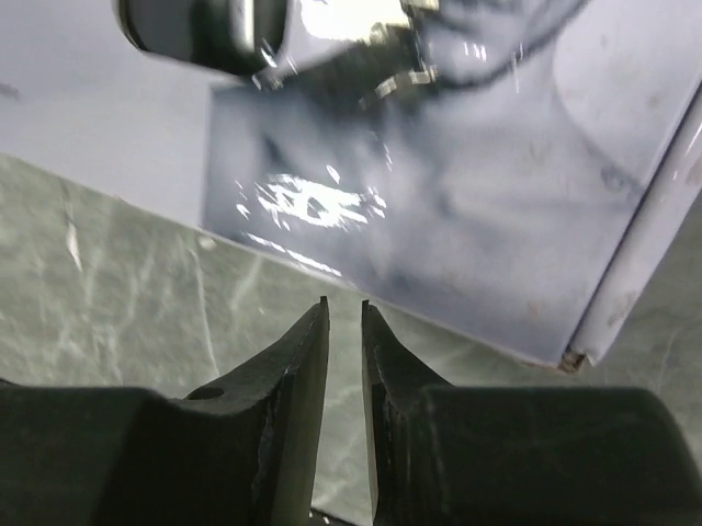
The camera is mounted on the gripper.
which farther the spot at (540, 59) vs the spot at (213, 455): spot at (540, 59)
the spot at (42, 33) vs the spot at (519, 163) closest: spot at (519, 163)
the spot at (467, 186) depth from viewpoint (centimeters): 8.2
the spot at (471, 308) depth value (centimeters): 8.9
the spot at (592, 304) depth (from camera) (centimeters): 8.1
